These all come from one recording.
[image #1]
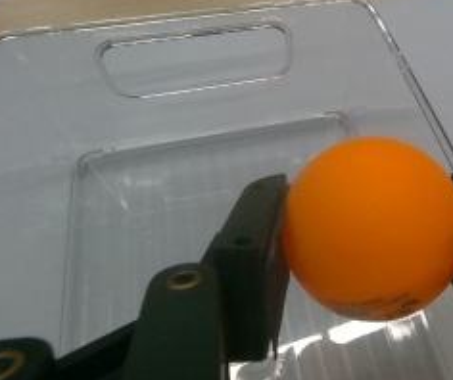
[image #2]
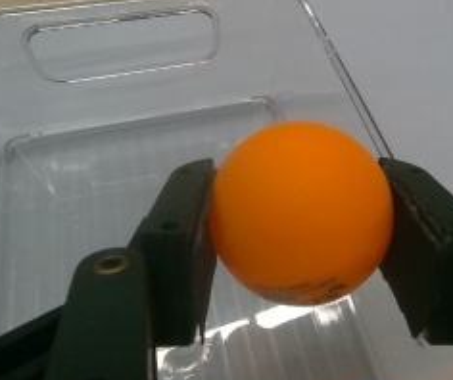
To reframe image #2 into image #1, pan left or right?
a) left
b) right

a

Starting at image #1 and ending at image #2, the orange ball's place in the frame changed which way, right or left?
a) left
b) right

a

